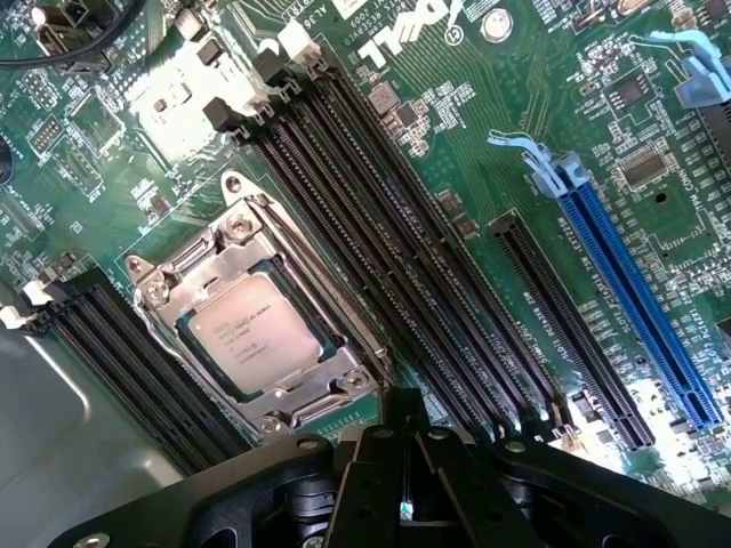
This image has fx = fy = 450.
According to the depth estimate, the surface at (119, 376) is 0.194 metres from the camera.
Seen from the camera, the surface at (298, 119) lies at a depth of 0.139 metres.
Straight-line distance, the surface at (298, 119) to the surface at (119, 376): 0.138 metres.
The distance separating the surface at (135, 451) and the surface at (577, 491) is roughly 0.196 metres.
